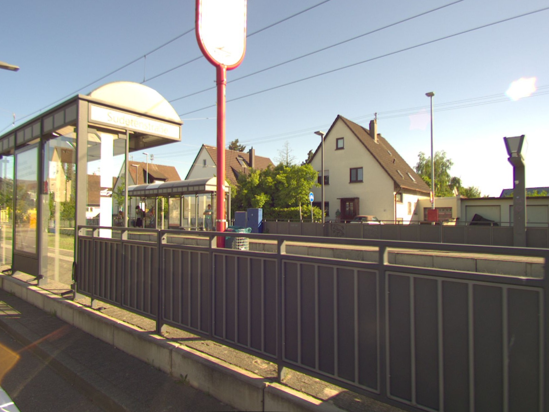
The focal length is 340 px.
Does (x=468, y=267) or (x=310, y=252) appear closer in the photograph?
(x=468, y=267)

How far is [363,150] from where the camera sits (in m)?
29.2

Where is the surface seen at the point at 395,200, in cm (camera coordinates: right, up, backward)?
(944, 41, -2775)

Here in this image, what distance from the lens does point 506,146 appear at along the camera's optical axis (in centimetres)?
967

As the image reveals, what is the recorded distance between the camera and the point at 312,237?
1528 centimetres

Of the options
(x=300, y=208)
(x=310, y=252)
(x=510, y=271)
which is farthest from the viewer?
(x=300, y=208)

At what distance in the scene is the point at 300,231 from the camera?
15.6 m

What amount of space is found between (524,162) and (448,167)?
52016 mm

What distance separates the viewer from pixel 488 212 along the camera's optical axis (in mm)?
27389

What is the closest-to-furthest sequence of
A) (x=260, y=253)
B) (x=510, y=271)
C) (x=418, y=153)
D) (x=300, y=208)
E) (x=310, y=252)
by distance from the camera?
(x=510, y=271) → (x=310, y=252) → (x=260, y=253) → (x=300, y=208) → (x=418, y=153)

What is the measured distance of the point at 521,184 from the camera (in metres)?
10.8

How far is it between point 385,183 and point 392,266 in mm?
19276

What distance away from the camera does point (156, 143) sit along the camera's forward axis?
606cm

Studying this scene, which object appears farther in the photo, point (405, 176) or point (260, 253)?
point (405, 176)

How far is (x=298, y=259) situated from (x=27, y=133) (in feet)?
25.1

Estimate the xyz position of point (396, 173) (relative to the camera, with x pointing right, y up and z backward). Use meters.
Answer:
(10.45, 2.76, -30.32)

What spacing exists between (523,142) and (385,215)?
18.8 metres

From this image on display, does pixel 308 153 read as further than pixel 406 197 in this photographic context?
Yes

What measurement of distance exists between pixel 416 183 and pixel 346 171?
310 inches

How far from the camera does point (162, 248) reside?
45.9 feet

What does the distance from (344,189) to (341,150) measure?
3271 mm

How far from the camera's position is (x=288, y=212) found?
27.3m

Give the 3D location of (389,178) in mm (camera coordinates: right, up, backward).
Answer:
(9105, 2090, -27865)
